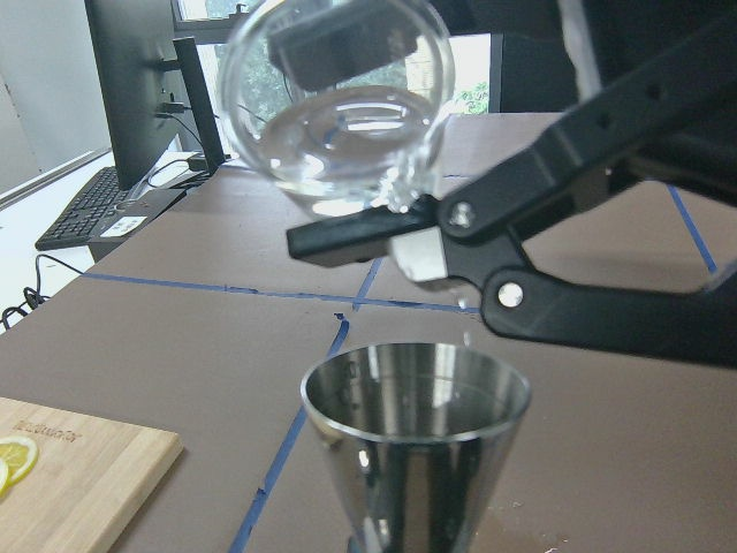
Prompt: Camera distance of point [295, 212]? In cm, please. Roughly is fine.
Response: 86 cm

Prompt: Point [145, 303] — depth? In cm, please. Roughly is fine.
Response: 66 cm

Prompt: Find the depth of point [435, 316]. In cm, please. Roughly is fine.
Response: 59 cm

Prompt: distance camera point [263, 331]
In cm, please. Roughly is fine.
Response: 59 cm

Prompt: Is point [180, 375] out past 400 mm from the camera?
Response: yes

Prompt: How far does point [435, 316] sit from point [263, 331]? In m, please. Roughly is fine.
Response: 0.19 m

